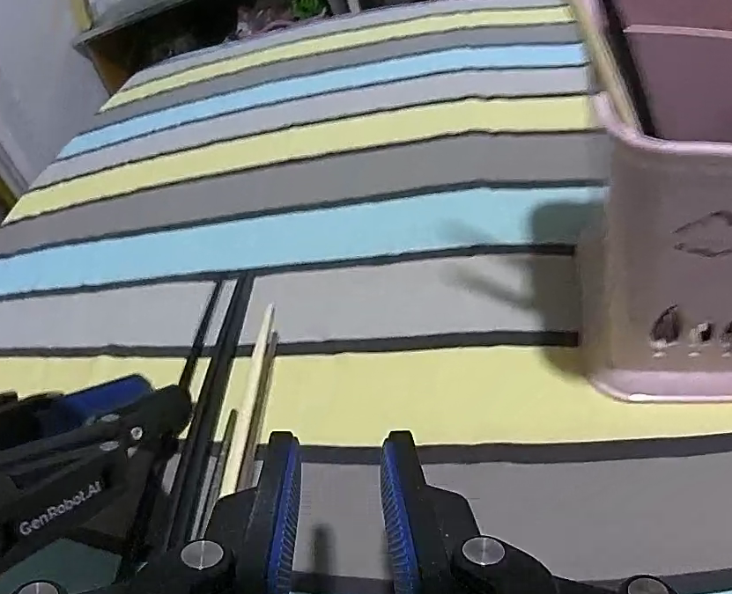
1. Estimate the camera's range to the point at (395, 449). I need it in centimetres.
approx. 11.2 centimetres
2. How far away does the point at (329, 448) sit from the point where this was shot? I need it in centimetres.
approx. 20.6 centimetres
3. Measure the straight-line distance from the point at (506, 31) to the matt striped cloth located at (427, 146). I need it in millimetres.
approx. 206 millimetres
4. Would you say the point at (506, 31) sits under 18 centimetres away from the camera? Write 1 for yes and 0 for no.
0
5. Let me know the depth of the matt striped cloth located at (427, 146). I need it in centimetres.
approx. 33.0 centimetres
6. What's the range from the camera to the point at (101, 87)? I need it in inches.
approx. 52.7 inches
